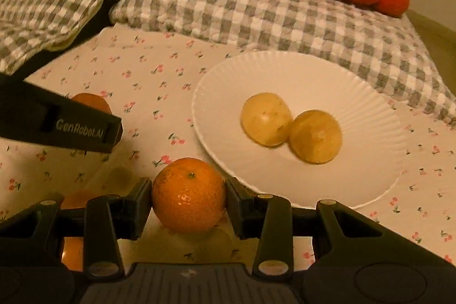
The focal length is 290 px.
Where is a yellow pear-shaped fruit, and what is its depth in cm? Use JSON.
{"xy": [316, 136], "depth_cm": 22.6}
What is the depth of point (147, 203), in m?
0.120
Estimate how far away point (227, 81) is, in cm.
29.1
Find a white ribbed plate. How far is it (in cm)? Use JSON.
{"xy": [367, 166], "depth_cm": 21.7}
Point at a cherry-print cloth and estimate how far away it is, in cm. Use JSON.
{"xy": [1, 185], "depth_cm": 23.1}
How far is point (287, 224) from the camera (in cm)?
7.6
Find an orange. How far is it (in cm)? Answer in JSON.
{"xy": [189, 199], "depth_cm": 11.9}
